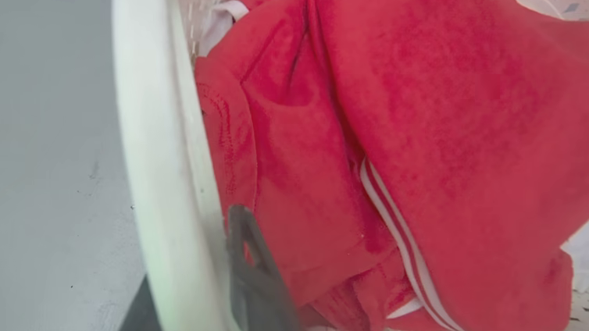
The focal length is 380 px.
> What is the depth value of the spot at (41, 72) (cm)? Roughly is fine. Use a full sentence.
The spot at (41, 72) lies at roughly 40 centimetres from the camera.
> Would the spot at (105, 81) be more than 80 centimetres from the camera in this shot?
no
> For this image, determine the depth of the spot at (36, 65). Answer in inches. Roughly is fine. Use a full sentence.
The spot at (36, 65) sits 16 inches from the camera.
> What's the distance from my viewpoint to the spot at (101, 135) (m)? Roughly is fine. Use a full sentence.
Looking through the camera, the spot at (101, 135) is about 0.40 metres away.
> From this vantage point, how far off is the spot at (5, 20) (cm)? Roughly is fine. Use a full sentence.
Measured from the camera, the spot at (5, 20) is 39 centimetres away.
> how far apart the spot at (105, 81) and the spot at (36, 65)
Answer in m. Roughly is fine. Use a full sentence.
From the spot at (105, 81) to the spot at (36, 65) it is 0.08 metres.
